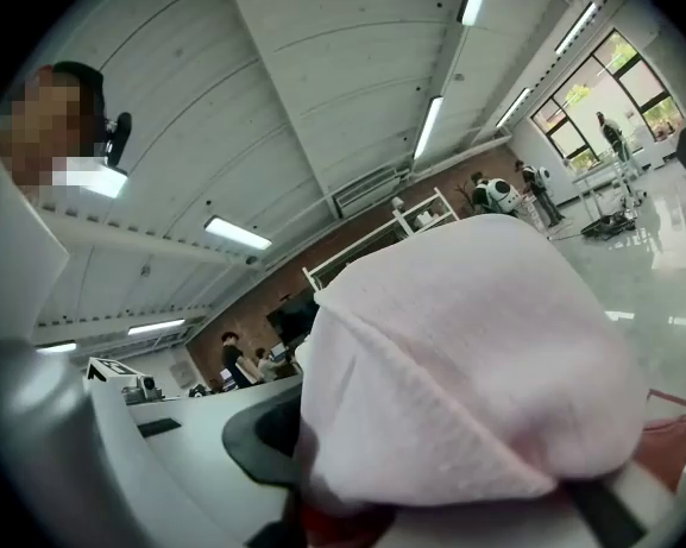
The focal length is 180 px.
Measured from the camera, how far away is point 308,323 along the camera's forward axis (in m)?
3.744

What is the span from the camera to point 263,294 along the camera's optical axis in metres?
4.441

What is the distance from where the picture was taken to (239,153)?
5.586 ft

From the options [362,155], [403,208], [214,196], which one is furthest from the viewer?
[403,208]

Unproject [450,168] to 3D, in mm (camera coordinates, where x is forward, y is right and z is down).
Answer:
(3993, 2809, -2910)

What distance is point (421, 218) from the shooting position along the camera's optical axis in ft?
11.356

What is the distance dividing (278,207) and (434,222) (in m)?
3.032

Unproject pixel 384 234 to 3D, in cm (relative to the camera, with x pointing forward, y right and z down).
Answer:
(408.1, 96.3, -92.6)

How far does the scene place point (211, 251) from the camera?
2.784 metres

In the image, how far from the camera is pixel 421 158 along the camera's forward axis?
149.46 inches

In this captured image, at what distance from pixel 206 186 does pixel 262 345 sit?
150.85 inches

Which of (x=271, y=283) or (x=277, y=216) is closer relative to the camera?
(x=277, y=216)

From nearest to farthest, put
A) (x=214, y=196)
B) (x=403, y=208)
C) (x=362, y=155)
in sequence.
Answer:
1. (x=214, y=196)
2. (x=362, y=155)
3. (x=403, y=208)

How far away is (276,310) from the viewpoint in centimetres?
385.3

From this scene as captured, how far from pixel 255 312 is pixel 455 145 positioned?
22.923ft

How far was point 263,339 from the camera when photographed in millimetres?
4290

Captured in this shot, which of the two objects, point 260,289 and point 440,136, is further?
point 260,289

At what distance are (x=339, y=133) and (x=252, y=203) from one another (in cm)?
162.2

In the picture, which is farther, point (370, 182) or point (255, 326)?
point (255, 326)

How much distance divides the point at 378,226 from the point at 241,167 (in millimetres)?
3110

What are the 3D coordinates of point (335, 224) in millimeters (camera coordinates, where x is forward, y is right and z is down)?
(4254, -178, -1200)

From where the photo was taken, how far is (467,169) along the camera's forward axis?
388.6 centimetres

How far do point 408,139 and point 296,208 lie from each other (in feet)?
8.412
